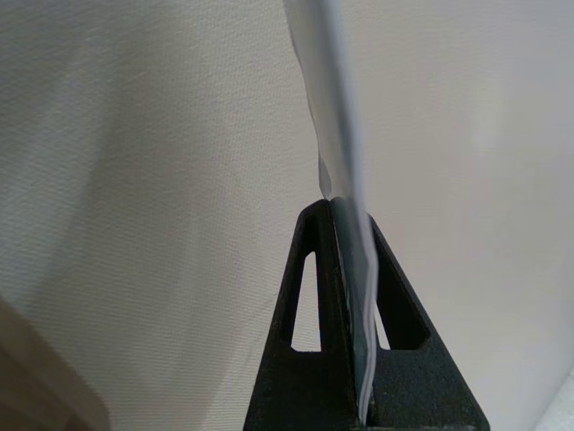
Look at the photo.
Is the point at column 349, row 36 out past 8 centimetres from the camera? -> yes
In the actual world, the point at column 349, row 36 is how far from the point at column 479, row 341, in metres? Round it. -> 0.37 metres
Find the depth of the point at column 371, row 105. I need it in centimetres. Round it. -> 22 centimetres
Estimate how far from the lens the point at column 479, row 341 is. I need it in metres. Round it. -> 0.45 metres
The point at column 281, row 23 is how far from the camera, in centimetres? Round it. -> 17 centimetres
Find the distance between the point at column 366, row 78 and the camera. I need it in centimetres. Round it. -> 21 centimetres
